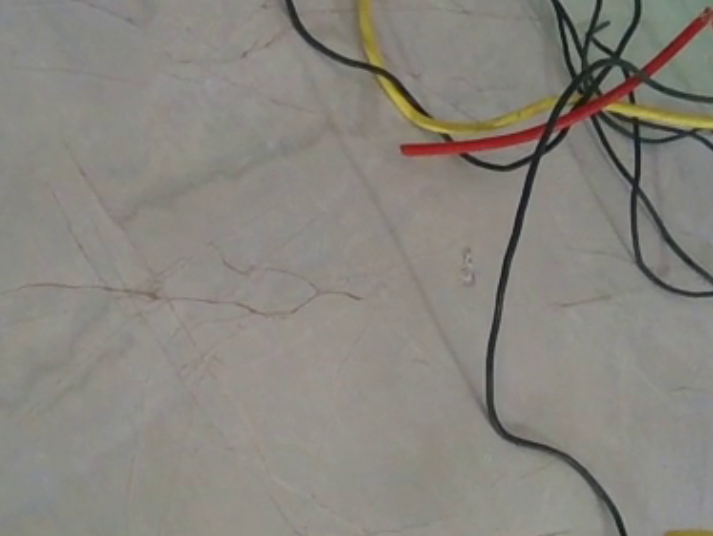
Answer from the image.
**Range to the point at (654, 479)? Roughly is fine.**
It's about 22 centimeters away.

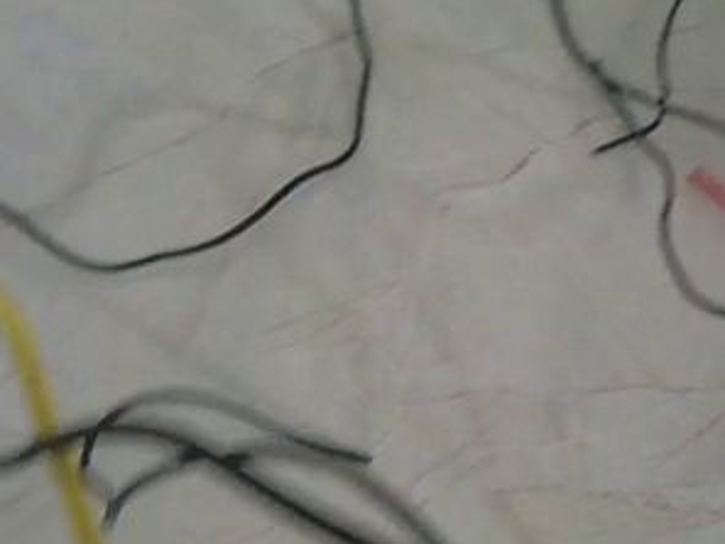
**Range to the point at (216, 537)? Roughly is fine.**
It's about 21 centimeters away.

